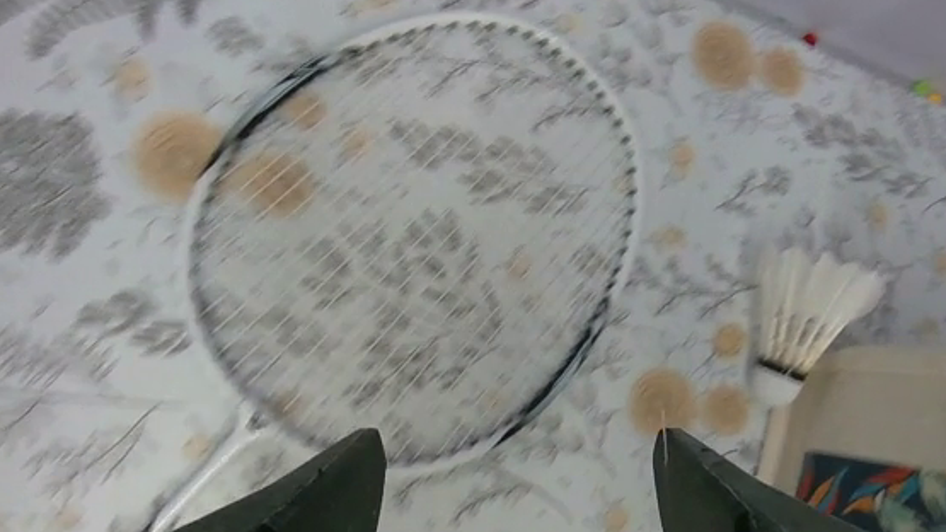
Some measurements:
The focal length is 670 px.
Input: Rotate this picture by 180°. Which side is the white shuttlecock on relative to the strung racket, left or right?
(A) left
(B) right
Output: A
Input: Relative to the white shuttlecock, does the gripper go toward or away from it when sliding slightly left in the camera's view?
(A) toward
(B) away from
Output: B
Input: Suppose the gripper grabbed at its current spot and missed the strung racket; from the camera's view, was the strung racket to the right or left of the miss?
(A) left
(B) right
Output: A
